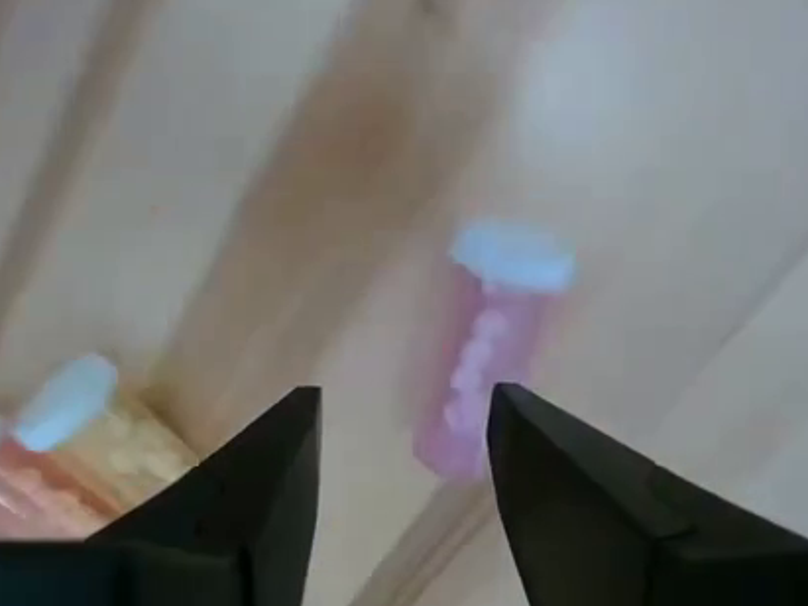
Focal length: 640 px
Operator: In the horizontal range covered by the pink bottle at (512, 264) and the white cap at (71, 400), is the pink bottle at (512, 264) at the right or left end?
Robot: right
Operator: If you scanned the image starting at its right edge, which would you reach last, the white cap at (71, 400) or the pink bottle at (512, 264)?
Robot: the white cap
